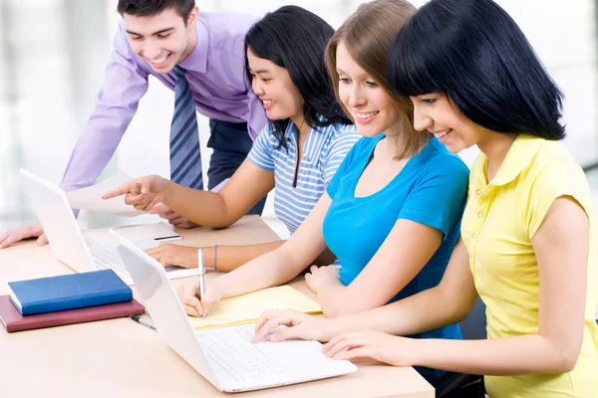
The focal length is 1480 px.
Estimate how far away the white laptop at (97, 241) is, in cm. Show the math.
Edges: (20, 170), (196, 273)
Real size ≈ 41.5 cm
Size in the image = √((196 − 20)² + (273 − 170)²) = 204 px
Depth = focal length × real size / size in the image = 1480 × 41.5 / 204 = 301.1 cm
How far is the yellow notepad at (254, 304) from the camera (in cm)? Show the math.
Edges: (188, 318), (313, 300)
Real size ≈ 23.3 cm
Size in the image = √((313 − 188)² + (318 − 300)²) = 126 px
Depth = focal length × real size / size in the image = 1480 × 23.3 / 126 = 273.7 cm
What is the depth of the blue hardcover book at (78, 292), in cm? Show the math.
Edges: (10, 300), (126, 284)
Real size ≈ 21.4 cm
Size in the image = √((126 − 10)² + (300 − 284)²) = 117 px
Depth = focal length × real size / size in the image = 1480 × 21.4 / 117 = 270.7 cm
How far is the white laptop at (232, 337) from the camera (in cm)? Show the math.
Edges: (111, 231), (355, 370)
Real size ≈ 45.2 cm
Size in the image = √((355 − 111)² + (370 − 231)²) = 281 px
Depth = focal length × real size / size in the image = 1480 × 45.2 / 281 = 238.1 cm
